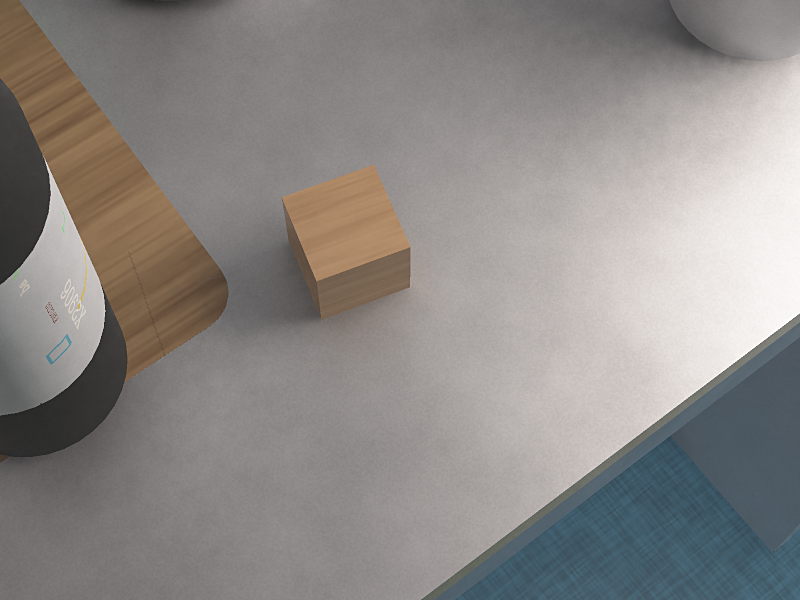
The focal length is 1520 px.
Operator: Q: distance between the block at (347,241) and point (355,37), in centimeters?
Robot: About 9.8 centimeters.
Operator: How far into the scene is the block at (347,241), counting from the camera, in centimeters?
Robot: About 46.5 centimeters.
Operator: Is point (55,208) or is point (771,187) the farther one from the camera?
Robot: Point (771,187).
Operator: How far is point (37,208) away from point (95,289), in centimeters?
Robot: About 6.8 centimeters.
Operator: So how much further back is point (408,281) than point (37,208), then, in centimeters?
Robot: About 12.2 centimeters.
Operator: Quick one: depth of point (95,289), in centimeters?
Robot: About 43.1 centimeters.
